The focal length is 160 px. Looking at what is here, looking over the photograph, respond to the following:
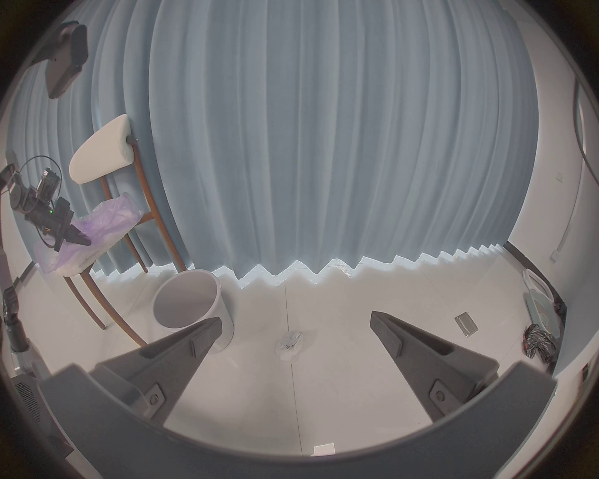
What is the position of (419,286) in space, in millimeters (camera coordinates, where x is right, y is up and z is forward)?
(620, -237, 694)

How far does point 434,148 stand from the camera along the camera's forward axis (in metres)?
0.49

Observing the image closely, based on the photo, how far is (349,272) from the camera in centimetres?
80.4

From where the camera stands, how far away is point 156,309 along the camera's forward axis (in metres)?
0.35

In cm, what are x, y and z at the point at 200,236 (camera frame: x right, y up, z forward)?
(-43.4, 1.9, 65.5)

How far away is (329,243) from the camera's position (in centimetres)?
72.4

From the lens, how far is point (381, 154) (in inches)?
19.61

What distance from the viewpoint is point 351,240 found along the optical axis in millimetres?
740

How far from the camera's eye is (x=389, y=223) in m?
0.69

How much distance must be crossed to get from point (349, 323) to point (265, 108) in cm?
78.5

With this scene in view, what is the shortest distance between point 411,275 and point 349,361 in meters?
0.58

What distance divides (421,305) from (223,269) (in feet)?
3.25

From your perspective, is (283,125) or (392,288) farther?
(392,288)

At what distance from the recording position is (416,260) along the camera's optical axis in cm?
82.3

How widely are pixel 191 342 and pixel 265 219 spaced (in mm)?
560

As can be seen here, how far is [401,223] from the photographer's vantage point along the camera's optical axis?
0.69 metres

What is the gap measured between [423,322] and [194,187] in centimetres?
109.3

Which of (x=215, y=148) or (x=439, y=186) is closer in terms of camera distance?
(x=215, y=148)

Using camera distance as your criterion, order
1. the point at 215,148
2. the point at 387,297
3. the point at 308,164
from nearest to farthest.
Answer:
1. the point at 215,148
2. the point at 308,164
3. the point at 387,297

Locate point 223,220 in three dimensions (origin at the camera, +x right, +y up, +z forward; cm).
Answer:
(-27.2, 7.2, 55.5)

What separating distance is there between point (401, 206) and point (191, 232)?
3.030 ft

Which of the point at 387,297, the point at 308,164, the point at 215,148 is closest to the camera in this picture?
the point at 215,148
